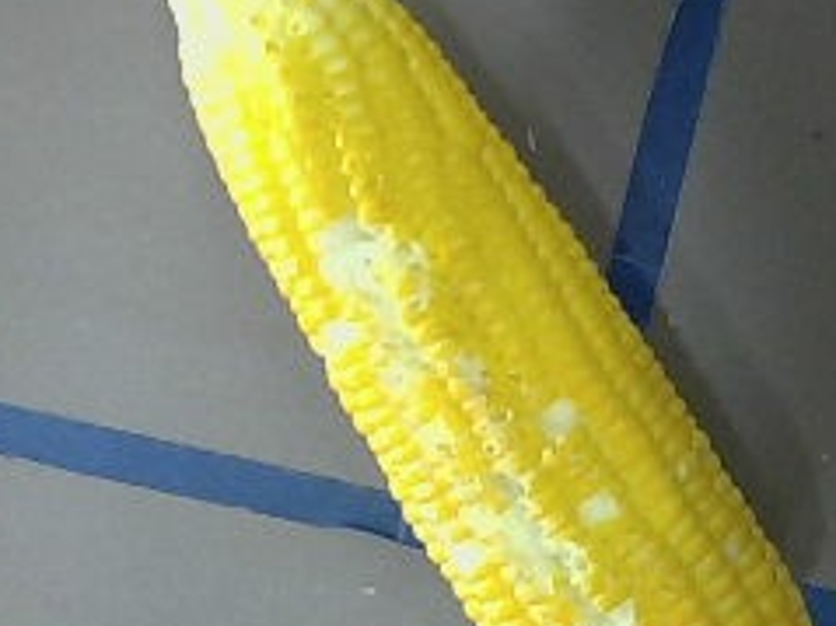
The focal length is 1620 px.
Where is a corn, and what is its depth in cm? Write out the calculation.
Location: (575, 508)
Edges: (333, 387), (574, 239)
Span in the image = sqrt((574 - 333)^2 + (387 - 239)^2) = 283 px
Actual span ≈ 4.8 cm
Distance = focal length * actual span / span in the image = 1620 * 4.8 / 283 = 27.5 cm
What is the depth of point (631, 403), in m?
0.28
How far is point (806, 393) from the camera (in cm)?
31.8
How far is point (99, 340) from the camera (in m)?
0.31
